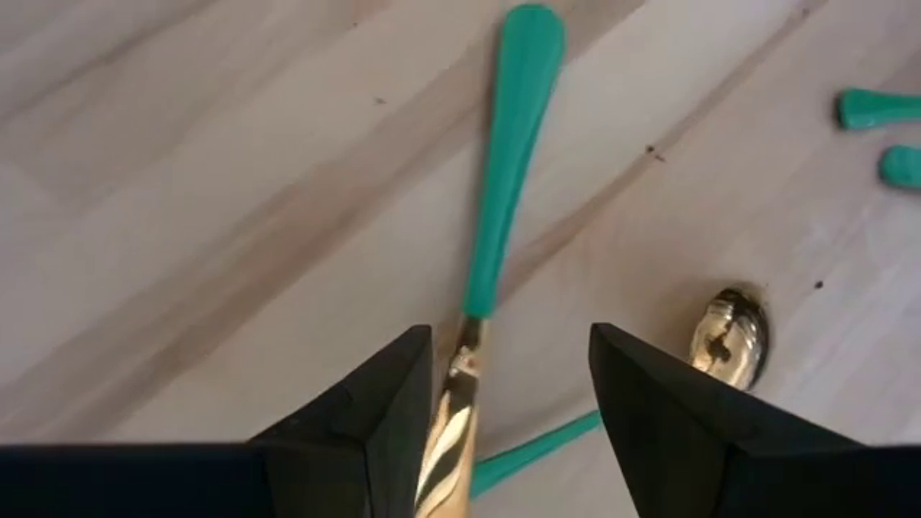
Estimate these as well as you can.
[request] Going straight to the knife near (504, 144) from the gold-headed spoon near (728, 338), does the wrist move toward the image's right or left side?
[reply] left
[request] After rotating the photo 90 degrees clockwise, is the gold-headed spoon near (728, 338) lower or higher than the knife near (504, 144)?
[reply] lower
